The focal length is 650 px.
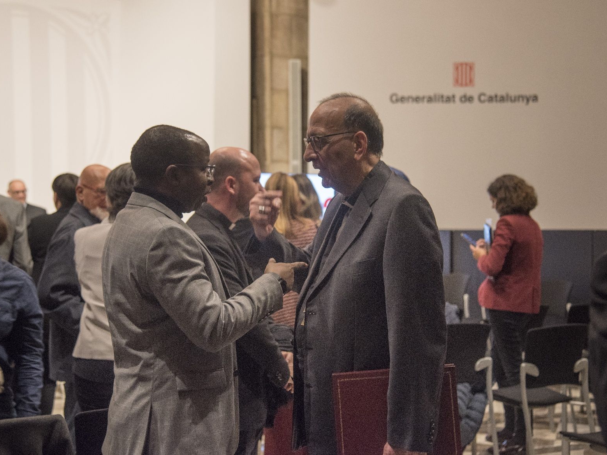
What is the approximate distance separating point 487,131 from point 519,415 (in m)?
2.41

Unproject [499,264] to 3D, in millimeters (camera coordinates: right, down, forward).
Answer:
(1417, 265, 4700)

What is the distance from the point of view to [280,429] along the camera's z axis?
9.45 ft

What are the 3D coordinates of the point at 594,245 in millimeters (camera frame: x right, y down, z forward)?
(3085, 194, 6868)

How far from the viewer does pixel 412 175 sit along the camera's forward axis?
5719mm

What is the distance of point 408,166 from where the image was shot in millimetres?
5720

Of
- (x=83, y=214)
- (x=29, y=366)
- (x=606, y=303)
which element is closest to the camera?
(x=606, y=303)

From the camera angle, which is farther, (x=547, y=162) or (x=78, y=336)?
(x=547, y=162)

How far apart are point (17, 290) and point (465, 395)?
2.49 m

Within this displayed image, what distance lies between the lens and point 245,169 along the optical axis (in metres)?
2.46

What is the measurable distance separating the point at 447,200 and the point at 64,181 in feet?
10.4

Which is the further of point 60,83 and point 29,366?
point 60,83

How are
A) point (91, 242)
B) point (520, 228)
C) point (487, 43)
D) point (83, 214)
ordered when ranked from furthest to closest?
1. point (487, 43)
2. point (520, 228)
3. point (83, 214)
4. point (91, 242)

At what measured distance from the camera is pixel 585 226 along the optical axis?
570 centimetres

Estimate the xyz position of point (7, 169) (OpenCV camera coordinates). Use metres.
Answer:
(-2.89, -0.57, 6.41)

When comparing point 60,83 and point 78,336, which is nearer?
point 78,336

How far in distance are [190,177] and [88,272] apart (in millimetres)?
1255

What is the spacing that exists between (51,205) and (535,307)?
465 centimetres

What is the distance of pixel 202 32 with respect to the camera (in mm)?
5703

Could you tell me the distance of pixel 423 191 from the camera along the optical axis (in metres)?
5.80

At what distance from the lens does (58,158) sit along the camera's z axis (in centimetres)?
642

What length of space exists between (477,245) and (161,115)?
2970mm

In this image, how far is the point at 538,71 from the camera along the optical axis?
222 inches
